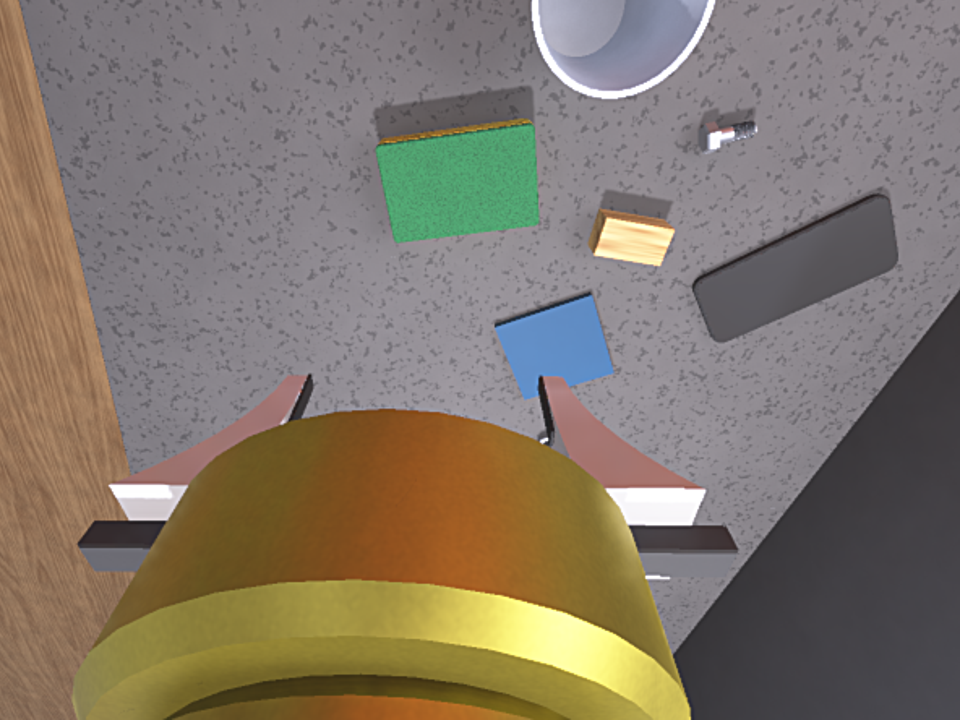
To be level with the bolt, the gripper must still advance 26.1 cm.
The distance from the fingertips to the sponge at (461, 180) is 24.5 cm.
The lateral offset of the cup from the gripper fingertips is 11.5 cm to the right.
